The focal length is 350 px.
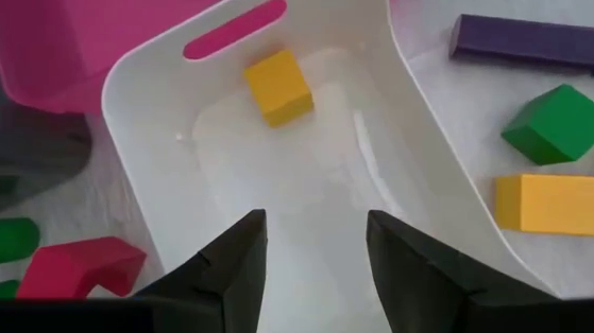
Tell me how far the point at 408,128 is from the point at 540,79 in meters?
0.088

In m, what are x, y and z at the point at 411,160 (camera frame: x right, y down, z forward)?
(0.070, -0.004, 0.214)

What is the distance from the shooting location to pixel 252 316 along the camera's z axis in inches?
3.24

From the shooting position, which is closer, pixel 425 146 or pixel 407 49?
pixel 425 146

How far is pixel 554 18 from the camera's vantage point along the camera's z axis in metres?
0.214

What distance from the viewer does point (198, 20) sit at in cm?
15.7

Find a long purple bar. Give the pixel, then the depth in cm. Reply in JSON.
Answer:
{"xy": [526, 39], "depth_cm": 20.2}

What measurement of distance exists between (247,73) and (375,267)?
139 millimetres

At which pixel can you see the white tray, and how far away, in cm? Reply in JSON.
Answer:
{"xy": [149, 65], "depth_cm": 16.3}

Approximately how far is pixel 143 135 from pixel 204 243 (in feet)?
0.213

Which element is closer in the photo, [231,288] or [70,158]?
[231,288]

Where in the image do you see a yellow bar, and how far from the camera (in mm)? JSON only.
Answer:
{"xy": [562, 205], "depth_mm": 175}

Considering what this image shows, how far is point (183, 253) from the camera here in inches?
6.03

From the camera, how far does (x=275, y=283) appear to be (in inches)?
8.60

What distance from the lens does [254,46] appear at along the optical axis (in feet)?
0.635

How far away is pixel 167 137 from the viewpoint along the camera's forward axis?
0.202 metres

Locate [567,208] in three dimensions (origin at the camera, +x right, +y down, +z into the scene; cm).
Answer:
(13.5, 2.1, 17.4)

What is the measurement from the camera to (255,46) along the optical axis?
7.64 inches

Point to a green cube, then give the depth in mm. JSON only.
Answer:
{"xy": [557, 125], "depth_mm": 180}

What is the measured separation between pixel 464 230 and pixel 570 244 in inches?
2.82

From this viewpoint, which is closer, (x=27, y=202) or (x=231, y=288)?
(x=231, y=288)
